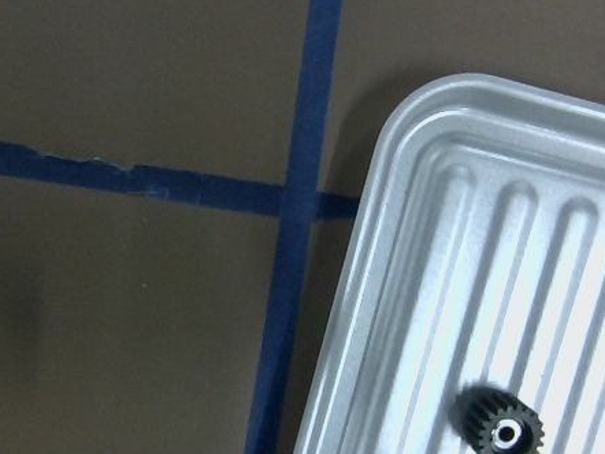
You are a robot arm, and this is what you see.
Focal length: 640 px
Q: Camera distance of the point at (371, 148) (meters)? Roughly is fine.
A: approx. 0.20 meters
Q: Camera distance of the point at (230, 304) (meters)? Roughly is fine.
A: approx. 0.20 meters
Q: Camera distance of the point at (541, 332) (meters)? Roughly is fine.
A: approx. 0.20 meters
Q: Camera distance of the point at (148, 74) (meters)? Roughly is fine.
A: approx. 0.19 meters
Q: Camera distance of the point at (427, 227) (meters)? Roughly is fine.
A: approx. 0.20 meters
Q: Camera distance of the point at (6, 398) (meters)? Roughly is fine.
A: approx. 0.19 meters
